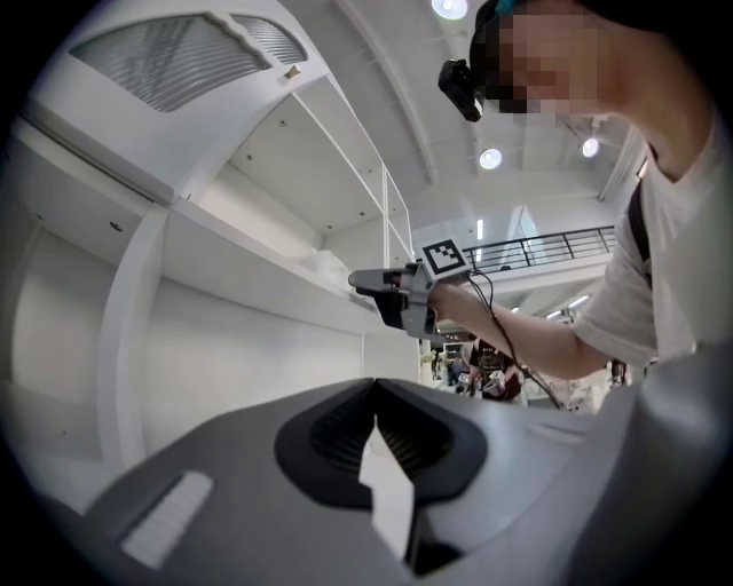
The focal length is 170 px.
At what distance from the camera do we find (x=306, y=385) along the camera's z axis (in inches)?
17.17

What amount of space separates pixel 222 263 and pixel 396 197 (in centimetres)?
80.1

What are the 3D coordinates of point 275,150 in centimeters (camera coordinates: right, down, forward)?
(-21.6, -32.2, 29.8)

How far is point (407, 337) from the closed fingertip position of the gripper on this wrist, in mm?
572

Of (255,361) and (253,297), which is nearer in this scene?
(253,297)

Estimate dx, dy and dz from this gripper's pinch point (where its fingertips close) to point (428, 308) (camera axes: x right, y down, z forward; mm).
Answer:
(80, -28, 142)

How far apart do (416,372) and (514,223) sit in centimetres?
635.4

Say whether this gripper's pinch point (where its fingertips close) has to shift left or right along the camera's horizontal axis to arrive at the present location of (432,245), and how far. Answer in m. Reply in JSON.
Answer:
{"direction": "right", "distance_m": 0.089}

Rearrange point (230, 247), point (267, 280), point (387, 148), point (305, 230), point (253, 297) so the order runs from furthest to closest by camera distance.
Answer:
1. point (387, 148)
2. point (305, 230)
3. point (253, 297)
4. point (267, 280)
5. point (230, 247)

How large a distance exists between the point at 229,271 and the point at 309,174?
0.328 meters

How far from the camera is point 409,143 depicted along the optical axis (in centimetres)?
349.3

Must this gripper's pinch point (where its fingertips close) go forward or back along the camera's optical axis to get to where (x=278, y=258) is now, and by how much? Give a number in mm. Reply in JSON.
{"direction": "forward", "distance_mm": 62}

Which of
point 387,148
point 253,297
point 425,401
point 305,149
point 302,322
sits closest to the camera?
point 425,401

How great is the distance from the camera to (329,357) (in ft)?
1.767

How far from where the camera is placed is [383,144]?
357.9cm

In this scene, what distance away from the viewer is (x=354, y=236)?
53.8 centimetres

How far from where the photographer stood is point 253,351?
32.9cm

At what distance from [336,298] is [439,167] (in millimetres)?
5292

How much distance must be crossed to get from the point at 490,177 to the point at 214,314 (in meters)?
5.792

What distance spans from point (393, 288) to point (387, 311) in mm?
51

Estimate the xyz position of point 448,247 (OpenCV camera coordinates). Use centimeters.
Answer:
(12.0, -6.8, 24.9)

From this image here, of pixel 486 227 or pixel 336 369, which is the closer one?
pixel 336 369

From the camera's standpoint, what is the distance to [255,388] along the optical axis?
313 mm

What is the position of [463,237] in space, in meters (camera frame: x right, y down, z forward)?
(3.348, -1.957, 5.643)

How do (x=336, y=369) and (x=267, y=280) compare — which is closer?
(x=267, y=280)

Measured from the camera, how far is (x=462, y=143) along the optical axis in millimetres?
3157

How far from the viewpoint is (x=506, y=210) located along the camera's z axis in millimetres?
4194
